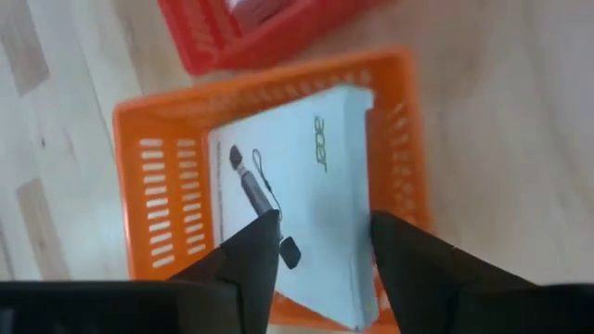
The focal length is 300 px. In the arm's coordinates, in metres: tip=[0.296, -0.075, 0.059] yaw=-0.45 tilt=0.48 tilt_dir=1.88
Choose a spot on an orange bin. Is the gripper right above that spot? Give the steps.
Orange bin: at (130, 186)
Going straight down, the gripper lands at: (327, 220)
Error right in the picture ≈ -0.105 m
Error up in the picture ≈ 0.009 m
Picture right, in the arm's axes = (cos(yaw), sin(yaw)) = (cos(-0.45), sin(-0.45)) = (0.900, -0.435)
Picture up, in the arm's axes = (-sin(yaw), cos(yaw)) = (0.435, 0.900)
Move = error right * picture right + error up * picture up = -0.105 * (0.900, -0.435) + 0.009 * (0.435, 0.900) = (-0.091, 0.054) m
New position = tip + move = (0.296, -0.075) + (-0.091, 0.054) = (0.205, -0.021) m
Distance to move = sqrt((-0.091)^2 + 0.054^2) = 0.106 m
Lined up (within 0.02 m)? 0.106 >= 0.02, so no
